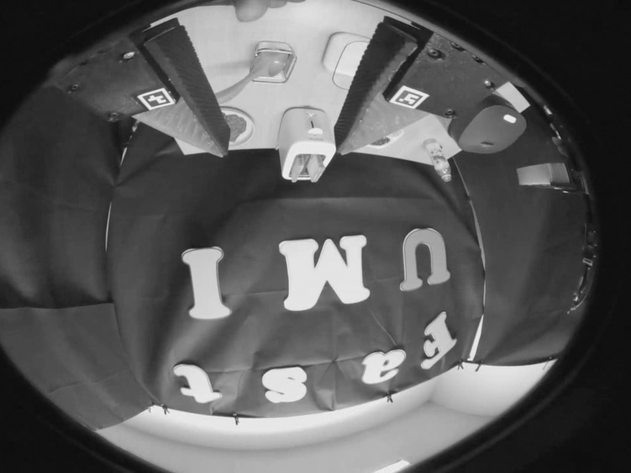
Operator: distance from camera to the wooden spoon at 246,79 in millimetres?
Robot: 239 millimeters
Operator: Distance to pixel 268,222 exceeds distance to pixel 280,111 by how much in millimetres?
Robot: 311 millimeters
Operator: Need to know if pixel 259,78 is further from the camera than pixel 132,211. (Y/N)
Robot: N
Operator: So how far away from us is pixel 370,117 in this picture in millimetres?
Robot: 94 millimeters
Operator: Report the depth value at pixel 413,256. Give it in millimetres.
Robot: 873 millimeters
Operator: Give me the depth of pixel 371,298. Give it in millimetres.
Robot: 838 millimeters
